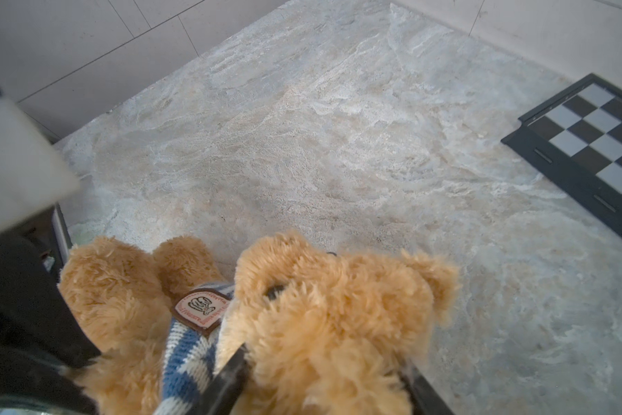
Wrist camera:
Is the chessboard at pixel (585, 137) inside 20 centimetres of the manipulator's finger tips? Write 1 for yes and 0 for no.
0
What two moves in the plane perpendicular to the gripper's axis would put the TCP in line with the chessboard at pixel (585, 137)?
right: 31.7 centimetres; up: 5.0 centimetres
